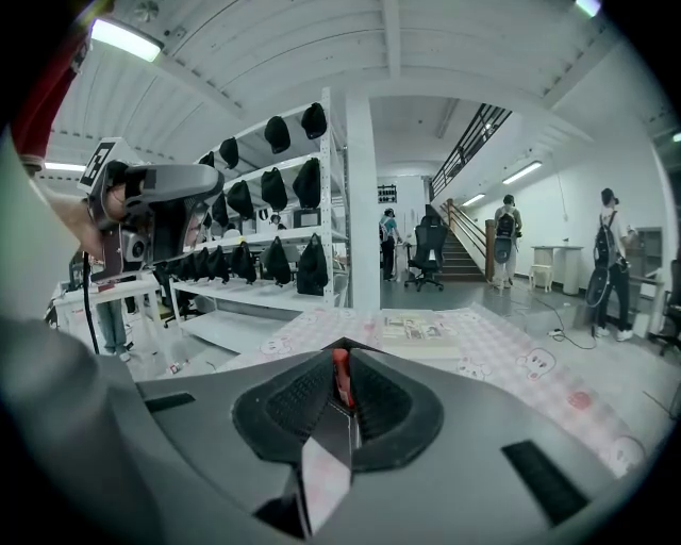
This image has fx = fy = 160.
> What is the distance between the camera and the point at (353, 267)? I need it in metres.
About 1.263 m
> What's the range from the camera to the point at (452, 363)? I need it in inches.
About 9.8 in
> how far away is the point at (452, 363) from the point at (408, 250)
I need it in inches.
About 104.7 in
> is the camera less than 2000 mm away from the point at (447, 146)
No
